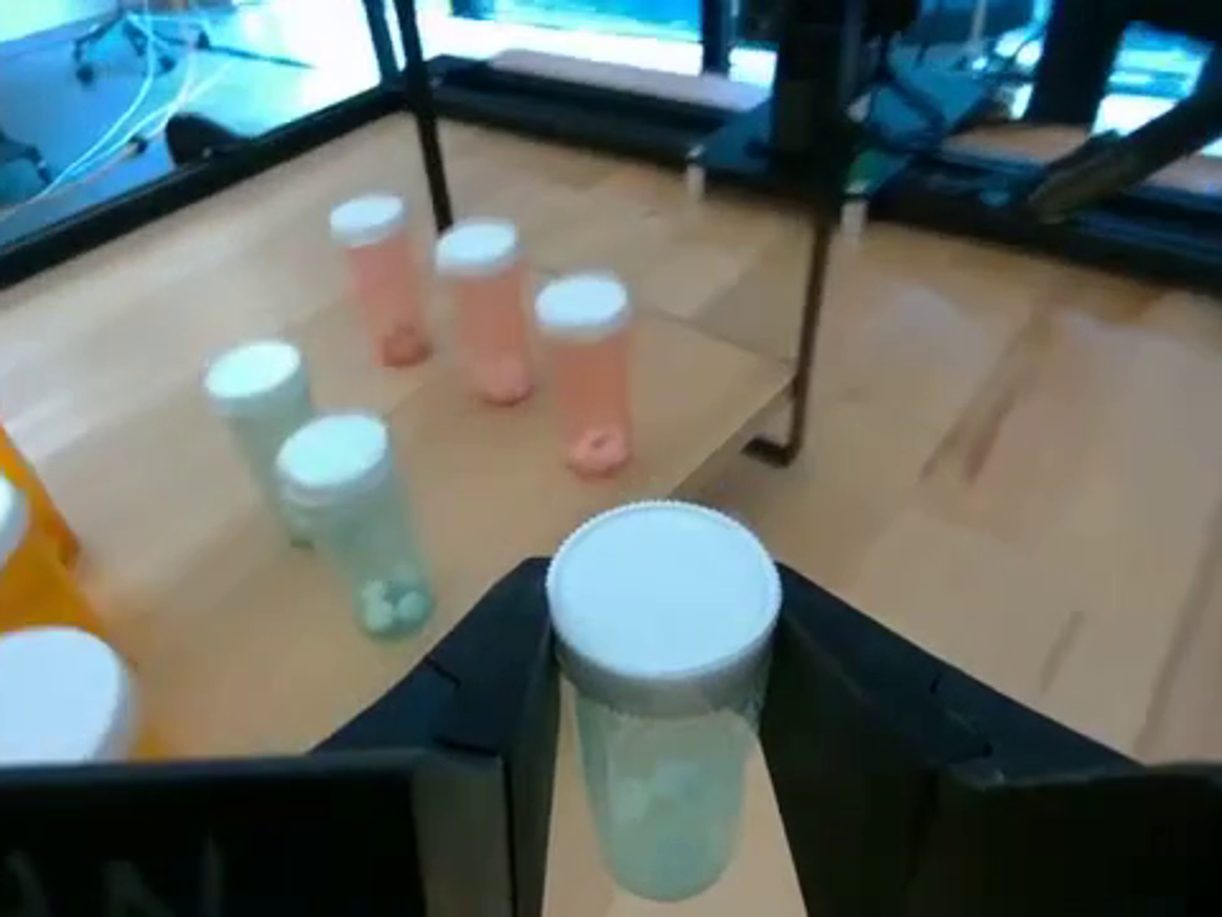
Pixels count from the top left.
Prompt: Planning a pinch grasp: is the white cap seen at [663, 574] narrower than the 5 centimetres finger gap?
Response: Yes.

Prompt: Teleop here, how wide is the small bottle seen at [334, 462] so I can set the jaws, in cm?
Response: 2.4 centimetres.

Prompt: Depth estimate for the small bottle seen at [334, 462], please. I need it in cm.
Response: 19.4 centimetres.

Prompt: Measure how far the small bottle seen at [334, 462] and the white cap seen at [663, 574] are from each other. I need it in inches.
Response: 4.8 inches.

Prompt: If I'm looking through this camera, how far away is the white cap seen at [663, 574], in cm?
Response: 9.3 centimetres.

